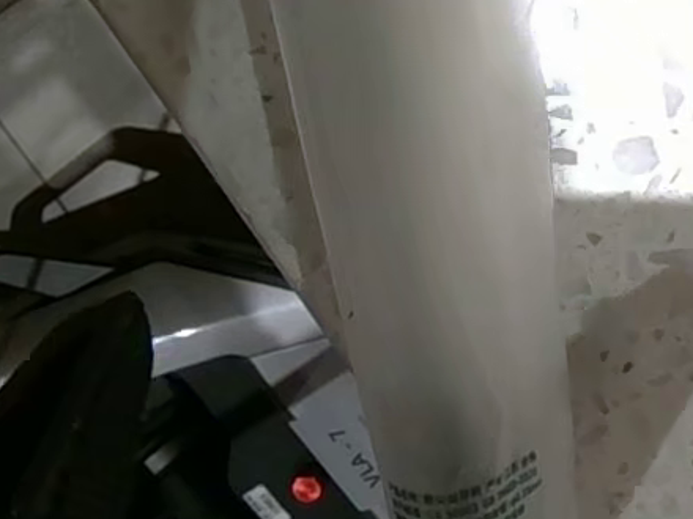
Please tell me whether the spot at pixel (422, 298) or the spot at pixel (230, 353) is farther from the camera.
The spot at pixel (230, 353)
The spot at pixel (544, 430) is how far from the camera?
5.3 inches
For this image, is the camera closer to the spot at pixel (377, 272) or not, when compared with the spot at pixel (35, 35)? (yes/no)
Yes
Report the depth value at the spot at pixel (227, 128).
5.6 inches
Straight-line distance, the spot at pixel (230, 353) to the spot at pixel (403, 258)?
27.9 inches
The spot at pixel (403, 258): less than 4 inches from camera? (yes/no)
No
